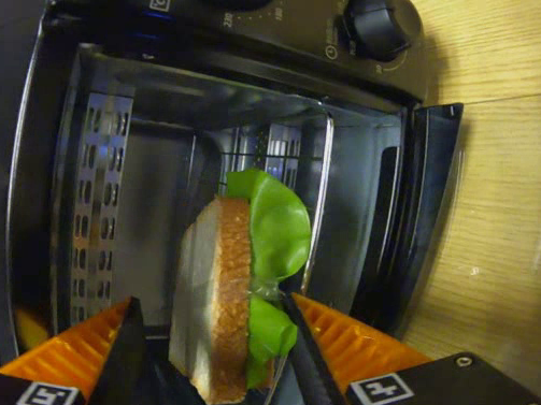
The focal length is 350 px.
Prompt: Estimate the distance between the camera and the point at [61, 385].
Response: 2.8 inches

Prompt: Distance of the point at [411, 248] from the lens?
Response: 6.8 inches

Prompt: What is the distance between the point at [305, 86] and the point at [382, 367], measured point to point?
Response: 4.7 inches

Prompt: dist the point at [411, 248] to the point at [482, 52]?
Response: 5.1 inches

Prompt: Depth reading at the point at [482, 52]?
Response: 6.2 inches

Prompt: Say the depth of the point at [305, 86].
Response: 5.3 inches

